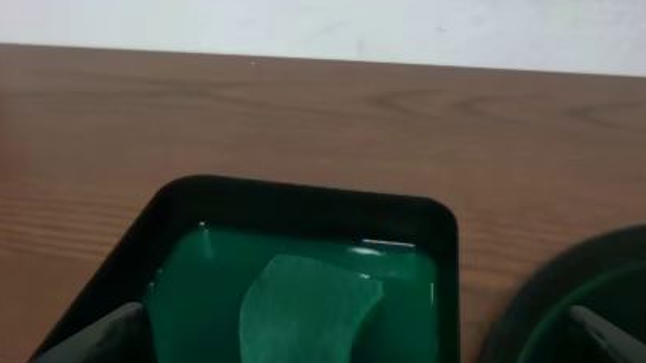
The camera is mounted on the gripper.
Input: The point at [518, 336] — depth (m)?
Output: Its depth is about 0.271 m.
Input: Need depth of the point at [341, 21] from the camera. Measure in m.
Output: 0.568 m, roughly.
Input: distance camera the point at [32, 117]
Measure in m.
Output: It's 0.507 m away.
